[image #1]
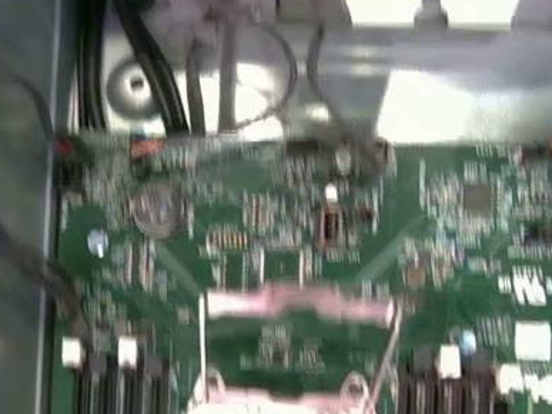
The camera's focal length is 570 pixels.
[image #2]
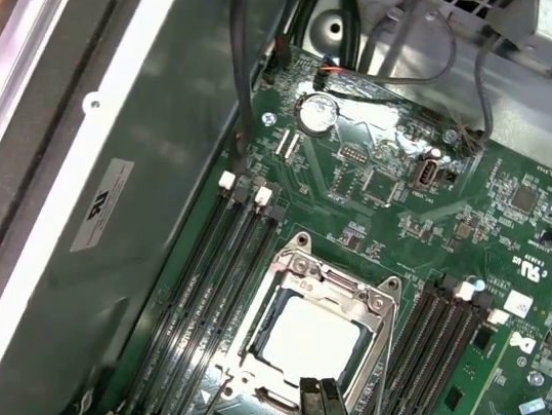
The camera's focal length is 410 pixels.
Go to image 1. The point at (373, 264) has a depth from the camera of 22.3cm.
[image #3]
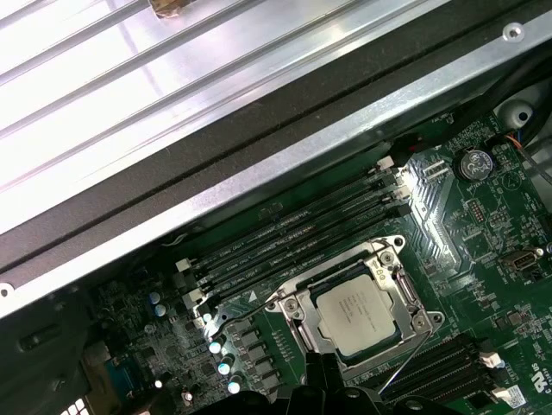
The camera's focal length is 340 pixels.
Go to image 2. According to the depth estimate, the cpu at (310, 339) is 22.1cm from the camera.
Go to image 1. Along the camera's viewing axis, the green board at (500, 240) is 22.9cm out.
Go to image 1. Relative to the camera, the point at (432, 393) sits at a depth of 22.2cm.
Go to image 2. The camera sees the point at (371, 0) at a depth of 22.9cm.
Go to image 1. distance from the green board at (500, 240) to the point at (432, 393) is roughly 6.5cm
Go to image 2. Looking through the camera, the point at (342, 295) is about 22.2cm away.
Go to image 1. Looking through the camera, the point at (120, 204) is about 21.2cm away.
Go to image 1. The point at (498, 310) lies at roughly 22.8cm from the camera.
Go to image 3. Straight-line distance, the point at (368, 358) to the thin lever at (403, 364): 2.5cm.
